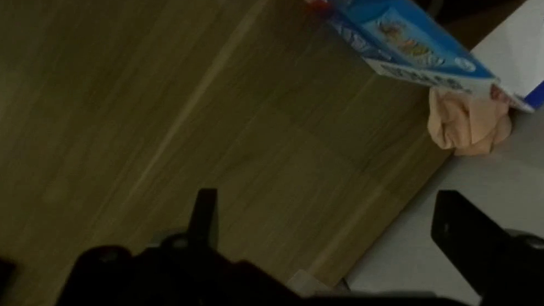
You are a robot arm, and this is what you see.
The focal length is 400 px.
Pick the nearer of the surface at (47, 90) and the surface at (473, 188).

The surface at (47, 90)

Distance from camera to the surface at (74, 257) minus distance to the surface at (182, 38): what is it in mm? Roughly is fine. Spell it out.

Seventy millimetres

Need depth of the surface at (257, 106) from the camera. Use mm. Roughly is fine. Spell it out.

Four hundred eighty-six millimetres

